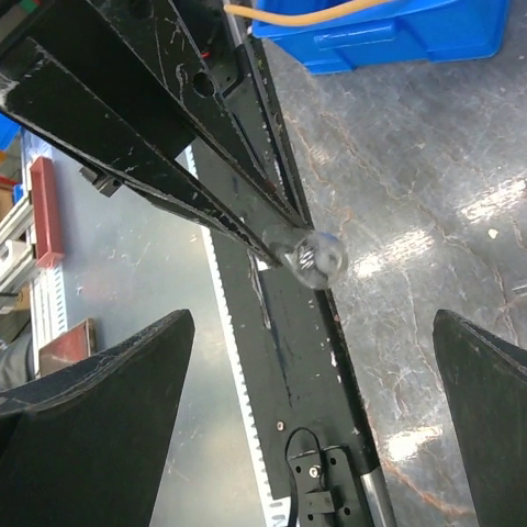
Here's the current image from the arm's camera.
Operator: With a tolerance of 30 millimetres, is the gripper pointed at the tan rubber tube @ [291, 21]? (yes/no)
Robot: yes
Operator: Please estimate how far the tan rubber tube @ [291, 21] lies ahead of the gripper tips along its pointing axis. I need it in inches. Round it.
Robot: 11 inches
